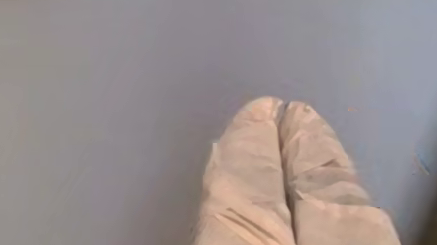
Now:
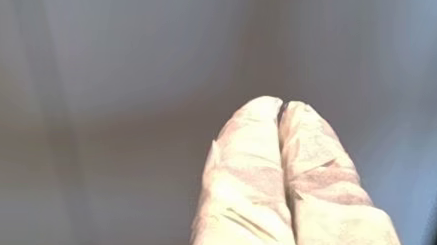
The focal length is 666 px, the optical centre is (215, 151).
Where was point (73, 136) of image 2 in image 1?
out of view
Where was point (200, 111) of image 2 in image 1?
out of view
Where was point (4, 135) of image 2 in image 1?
out of view
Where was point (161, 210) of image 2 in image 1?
out of view
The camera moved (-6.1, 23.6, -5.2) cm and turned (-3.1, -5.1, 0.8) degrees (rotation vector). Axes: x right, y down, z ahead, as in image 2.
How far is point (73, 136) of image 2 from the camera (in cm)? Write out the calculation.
Same point in image 1: out of view, so can't triangulate
Estimated depth ~ 77.1 cm
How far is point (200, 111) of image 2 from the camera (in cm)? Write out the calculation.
Same point in image 1: out of view, so can't triangulate
Estimated depth ~ 78.4 cm
